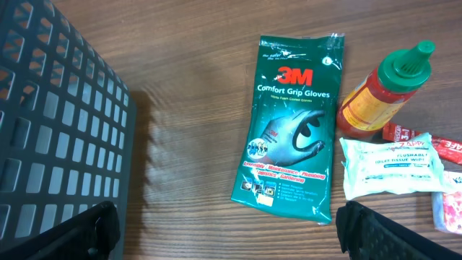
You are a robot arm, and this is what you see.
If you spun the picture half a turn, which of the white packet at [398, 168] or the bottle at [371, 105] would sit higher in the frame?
the white packet
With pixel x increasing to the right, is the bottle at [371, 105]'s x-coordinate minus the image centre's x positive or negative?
positive
